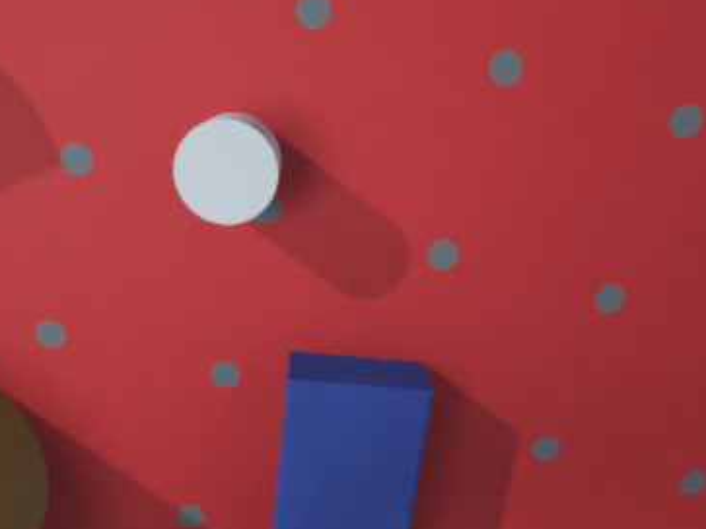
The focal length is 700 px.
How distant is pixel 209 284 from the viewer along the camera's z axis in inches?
8.89

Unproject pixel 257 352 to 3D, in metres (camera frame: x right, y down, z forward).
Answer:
(-0.032, 0.030, 0.233)

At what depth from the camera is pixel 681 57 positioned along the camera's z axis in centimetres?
21.8

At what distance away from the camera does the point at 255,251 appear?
224mm

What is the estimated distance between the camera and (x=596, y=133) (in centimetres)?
22.2

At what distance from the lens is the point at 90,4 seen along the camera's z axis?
0.20 m

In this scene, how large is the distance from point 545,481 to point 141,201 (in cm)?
17.2

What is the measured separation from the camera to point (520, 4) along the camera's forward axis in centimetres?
21.0

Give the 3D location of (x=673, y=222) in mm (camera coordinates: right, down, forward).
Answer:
(102, -13, 231)

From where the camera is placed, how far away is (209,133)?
7.32 inches

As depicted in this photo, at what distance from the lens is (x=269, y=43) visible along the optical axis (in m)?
0.21
